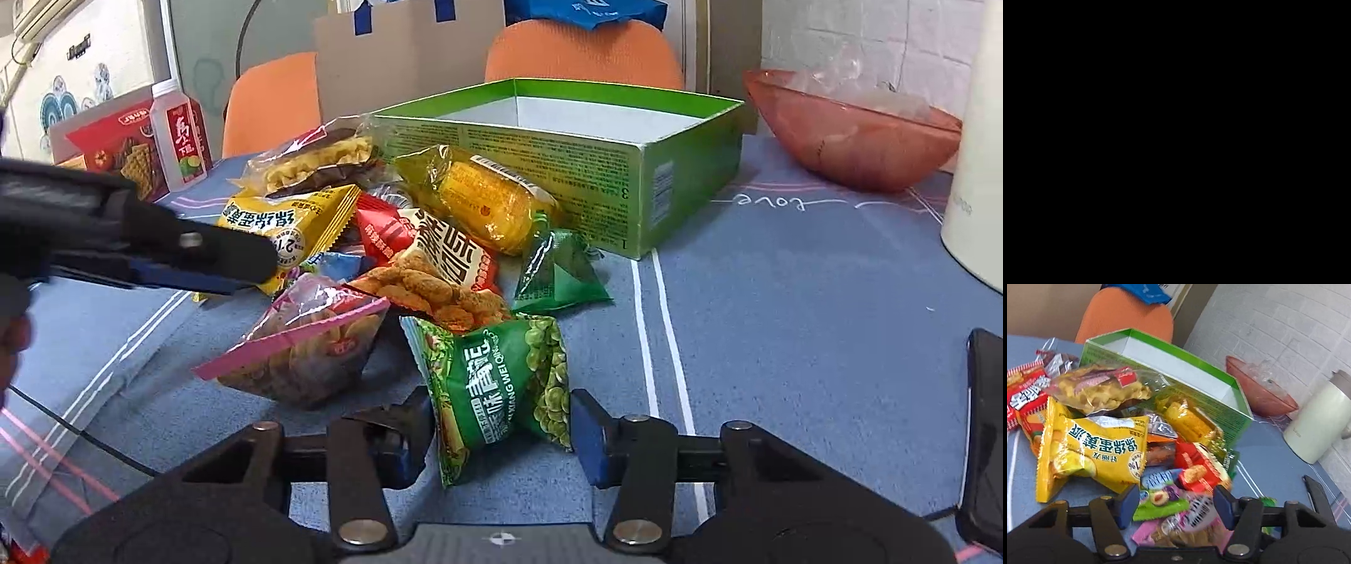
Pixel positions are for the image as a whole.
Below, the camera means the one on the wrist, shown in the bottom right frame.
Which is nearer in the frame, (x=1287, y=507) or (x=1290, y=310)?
(x=1287, y=507)

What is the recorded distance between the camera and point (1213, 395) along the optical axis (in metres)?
0.483

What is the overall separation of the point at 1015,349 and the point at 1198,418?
35.6 cm

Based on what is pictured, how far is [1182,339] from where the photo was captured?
113.4 centimetres

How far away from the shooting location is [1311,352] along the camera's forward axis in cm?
55.2

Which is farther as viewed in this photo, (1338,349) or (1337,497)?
(1338,349)

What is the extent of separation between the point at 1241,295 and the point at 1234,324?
0.512 feet

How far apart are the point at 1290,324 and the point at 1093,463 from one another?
2.547 ft

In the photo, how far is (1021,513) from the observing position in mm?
114

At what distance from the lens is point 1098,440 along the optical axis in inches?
5.67

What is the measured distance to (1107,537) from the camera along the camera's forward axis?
0.062 metres

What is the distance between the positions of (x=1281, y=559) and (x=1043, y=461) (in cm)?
15.9

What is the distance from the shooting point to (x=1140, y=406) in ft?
0.747

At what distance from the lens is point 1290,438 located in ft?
1.583

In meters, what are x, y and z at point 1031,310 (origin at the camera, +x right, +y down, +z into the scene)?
(-0.512, -0.413, 0.511)

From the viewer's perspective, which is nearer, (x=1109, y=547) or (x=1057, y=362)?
(x=1109, y=547)

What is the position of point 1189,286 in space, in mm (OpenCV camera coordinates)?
(55, -733, 927)
